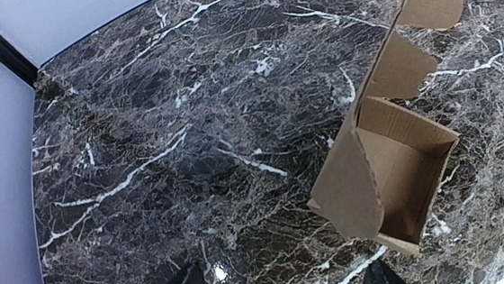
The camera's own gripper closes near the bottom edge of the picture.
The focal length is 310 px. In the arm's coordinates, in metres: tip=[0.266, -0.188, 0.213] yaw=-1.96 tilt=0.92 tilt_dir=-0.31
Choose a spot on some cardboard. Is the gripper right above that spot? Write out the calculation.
Cardboard: at (382, 169)
Going straight down, the gripper lands at: (310, 271)
Error right in the picture ≈ 0.078 m
Error up in the picture ≈ 0.097 m
Picture right, in the arm's axes = (cos(yaw), sin(yaw)) = (cos(-1.96), sin(-1.96)) = (-0.379, -0.925)
Picture up, in the arm's axes = (-sin(yaw), cos(yaw)) = (0.925, -0.379)
Move = error right × picture right + error up × picture up = 0.078 × (-0.379, -0.925) + 0.097 × (0.925, -0.379) = (0.060, -0.109) m
New position = tip + move = (0.266, -0.188) + (0.060, -0.109) = (0.326, -0.297) m
Length of the move = √(0.060² + (-0.109)²) = 0.124 m
Lined up (within 0.02 m)? 0.124 ≥ 0.02, so no
